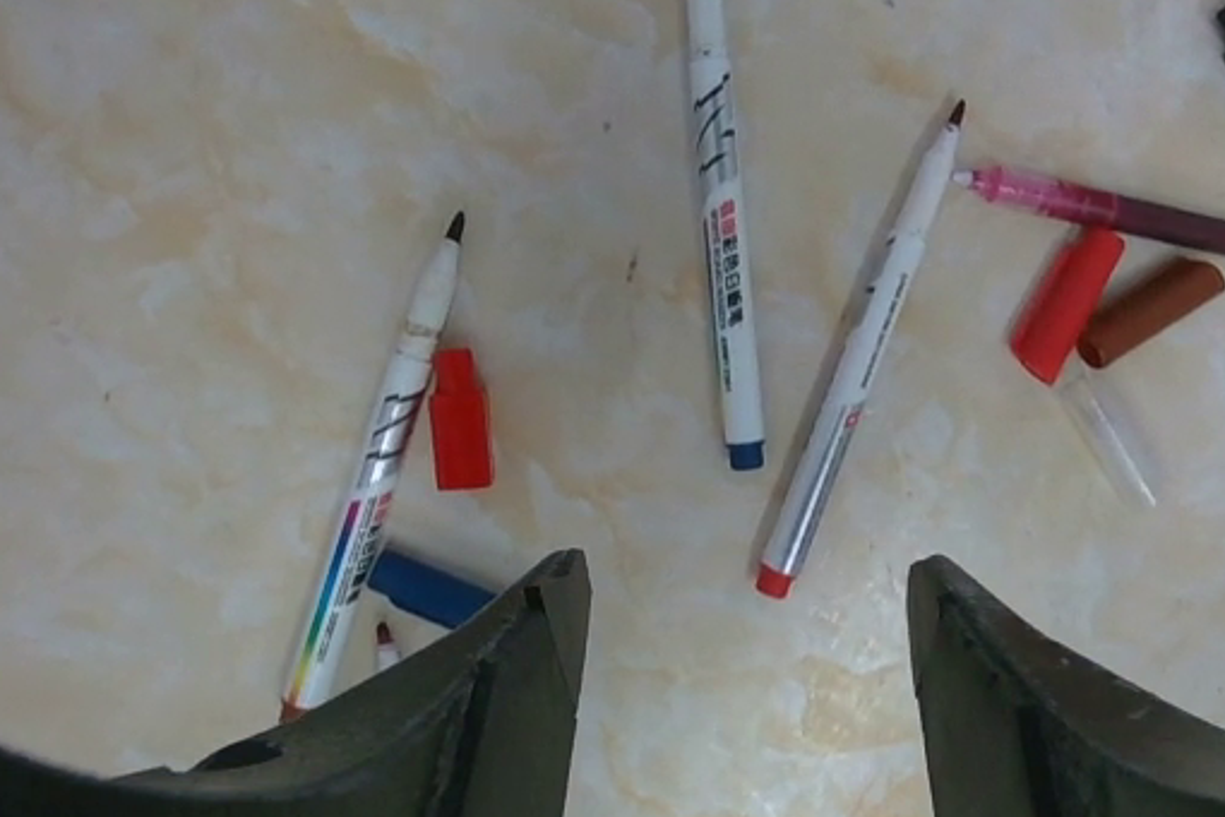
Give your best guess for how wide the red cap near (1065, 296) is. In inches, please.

0.6 in

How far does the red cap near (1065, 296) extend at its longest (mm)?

41 mm

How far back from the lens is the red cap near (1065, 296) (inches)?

9.6 in

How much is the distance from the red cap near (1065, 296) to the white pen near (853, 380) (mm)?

60 mm

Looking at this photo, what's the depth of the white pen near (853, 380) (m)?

0.238 m

